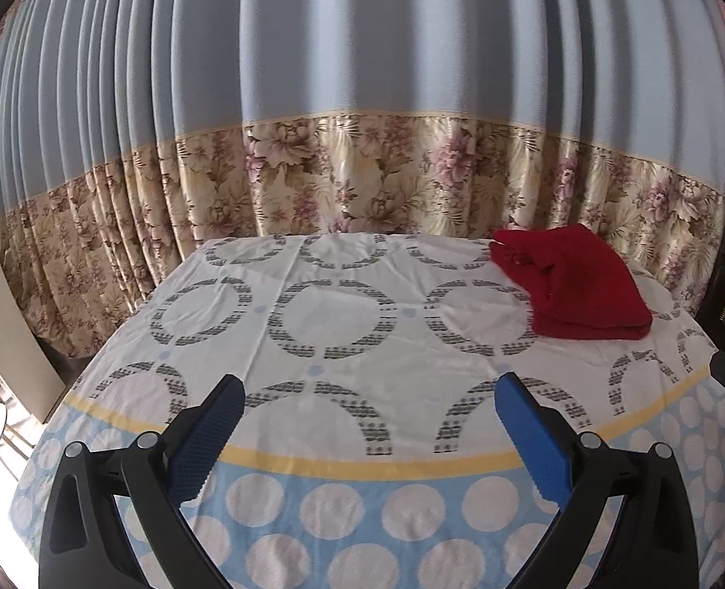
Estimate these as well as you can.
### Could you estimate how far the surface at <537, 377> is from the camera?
11.4 inches.

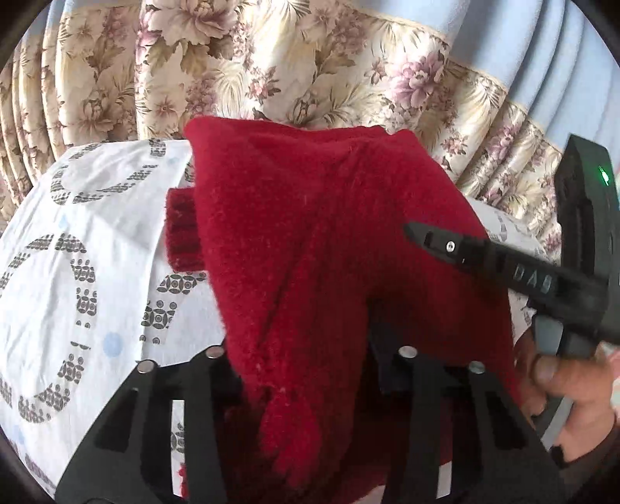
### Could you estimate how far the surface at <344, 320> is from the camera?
3.6 inches.

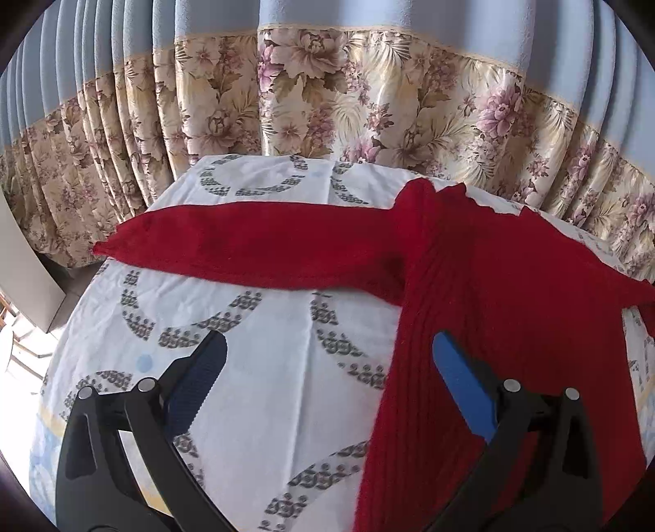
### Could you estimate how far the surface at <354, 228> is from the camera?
10.4 inches.

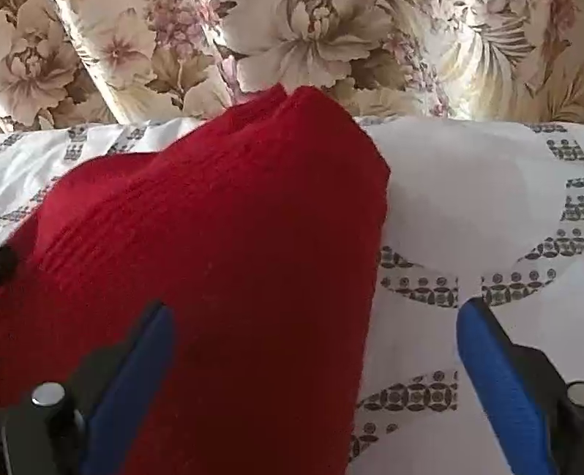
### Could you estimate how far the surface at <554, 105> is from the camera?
18.2 inches.

